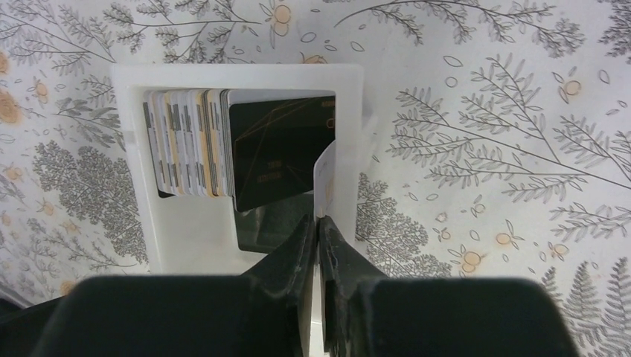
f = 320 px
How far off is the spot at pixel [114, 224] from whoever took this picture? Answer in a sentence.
The camera sees the spot at pixel [114, 224] at a depth of 29.4 centimetres.
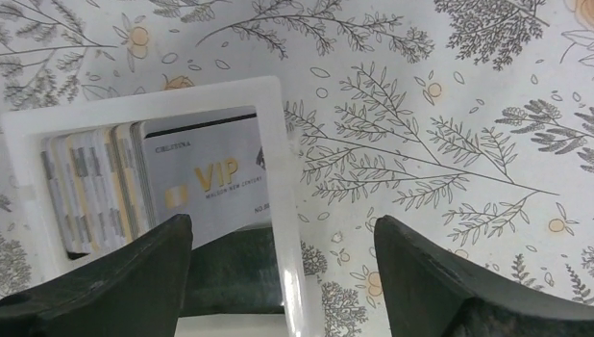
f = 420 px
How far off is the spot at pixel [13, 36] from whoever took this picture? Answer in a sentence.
The camera sees the spot at pixel [13, 36] at a depth of 24.1 centimetres.
